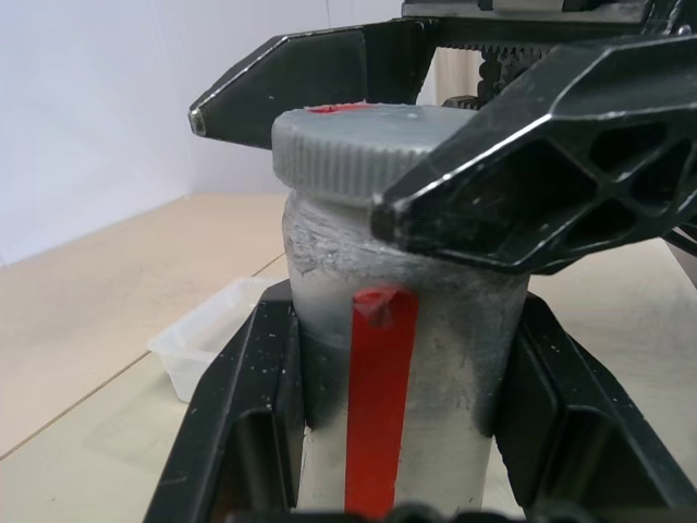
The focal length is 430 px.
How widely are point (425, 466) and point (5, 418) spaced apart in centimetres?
31.7

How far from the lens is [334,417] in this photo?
0.241 ft

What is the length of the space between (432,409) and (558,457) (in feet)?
0.063

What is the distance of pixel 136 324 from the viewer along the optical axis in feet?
1.236

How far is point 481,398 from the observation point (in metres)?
0.072

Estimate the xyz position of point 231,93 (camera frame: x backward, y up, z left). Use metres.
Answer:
(-0.086, 0.034, 0.024)

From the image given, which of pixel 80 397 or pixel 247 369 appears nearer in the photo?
pixel 247 369

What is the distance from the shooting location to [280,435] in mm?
61

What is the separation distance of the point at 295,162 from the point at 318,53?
49mm

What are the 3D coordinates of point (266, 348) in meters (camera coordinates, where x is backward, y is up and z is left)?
(-0.068, -0.014, 0.013)

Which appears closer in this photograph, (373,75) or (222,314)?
(373,75)

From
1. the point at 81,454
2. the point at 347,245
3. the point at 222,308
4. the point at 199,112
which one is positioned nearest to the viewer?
the point at 347,245

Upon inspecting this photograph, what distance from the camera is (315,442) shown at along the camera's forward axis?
0.078 meters

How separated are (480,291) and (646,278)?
0.371 meters

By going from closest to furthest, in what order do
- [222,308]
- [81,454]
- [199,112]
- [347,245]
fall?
[347,245], [199,112], [81,454], [222,308]

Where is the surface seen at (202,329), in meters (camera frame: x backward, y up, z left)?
(-0.300, -0.047, 0.104)

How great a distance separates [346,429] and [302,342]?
16mm

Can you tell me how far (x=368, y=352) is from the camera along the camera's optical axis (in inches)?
2.49

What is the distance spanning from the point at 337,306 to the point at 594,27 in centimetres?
7.6

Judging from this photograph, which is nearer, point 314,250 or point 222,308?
point 314,250

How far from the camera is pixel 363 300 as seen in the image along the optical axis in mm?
60

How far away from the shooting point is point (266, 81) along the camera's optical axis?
0.090m

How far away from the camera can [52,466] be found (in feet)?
0.758
